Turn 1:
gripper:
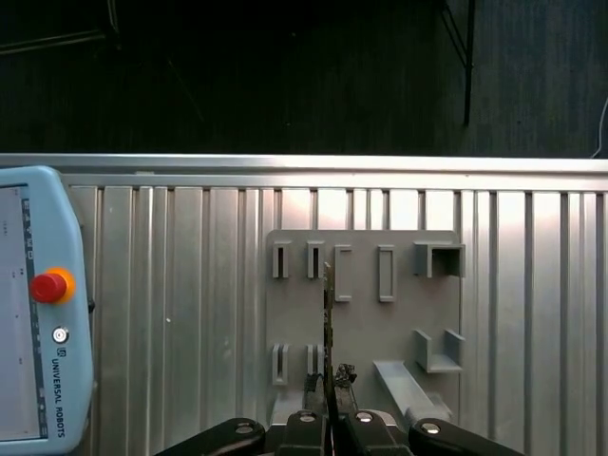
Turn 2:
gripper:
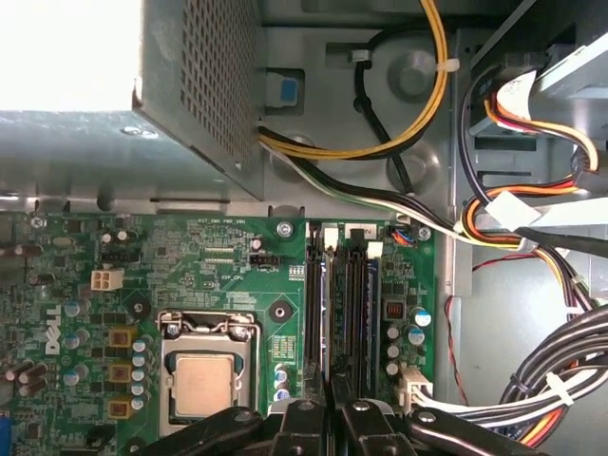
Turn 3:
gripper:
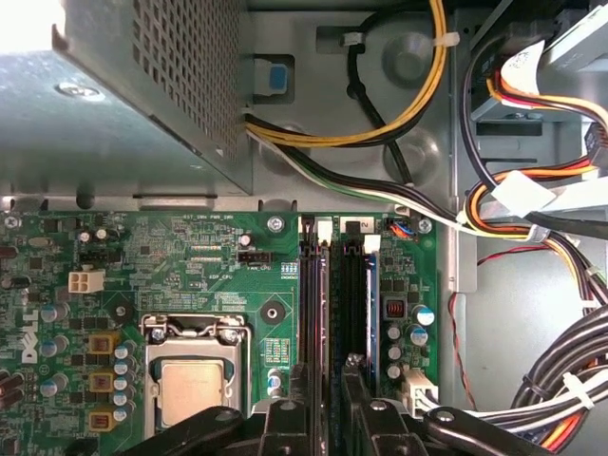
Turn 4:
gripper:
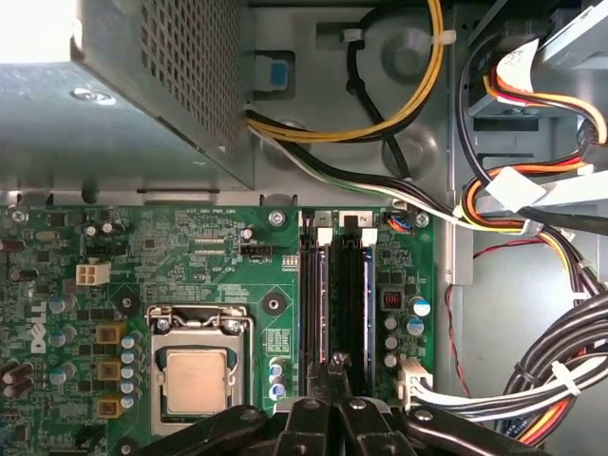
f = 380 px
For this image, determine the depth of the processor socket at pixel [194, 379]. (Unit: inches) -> Approximately 7.3 in
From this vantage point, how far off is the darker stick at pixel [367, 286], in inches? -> Approximately 6.8 in
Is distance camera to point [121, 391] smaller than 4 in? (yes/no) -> No
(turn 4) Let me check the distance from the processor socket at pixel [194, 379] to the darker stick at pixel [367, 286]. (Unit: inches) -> Approximately 3.8 in
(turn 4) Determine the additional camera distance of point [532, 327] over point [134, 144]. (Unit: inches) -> Approximately 4.1 in
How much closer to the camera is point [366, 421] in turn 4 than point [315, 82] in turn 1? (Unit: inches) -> 45.3 in
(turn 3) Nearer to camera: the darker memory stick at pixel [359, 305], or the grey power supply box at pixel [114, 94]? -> The grey power supply box
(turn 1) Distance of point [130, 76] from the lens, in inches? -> Approximately 49.0 in
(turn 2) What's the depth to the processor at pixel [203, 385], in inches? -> Approximately 7.5 in
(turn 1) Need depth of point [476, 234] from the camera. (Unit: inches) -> Approximately 16.3 in
